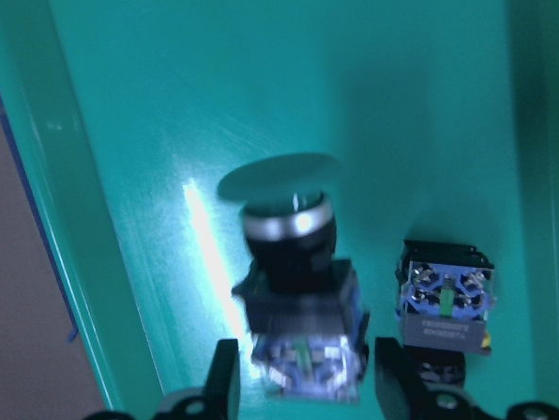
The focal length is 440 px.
[request] Depth of pixel [282, 147] from the viewer?
[reply] about 20.2 cm
[request] depth from camera for pixel [353, 261]
[reply] about 21.3 cm
[request] How far is pixel [150, 40] away from pixel [497, 73]?
[reply] about 15.1 cm
[request] need distance pixel [282, 147] to pixel [353, 261]
[reply] about 6.5 cm
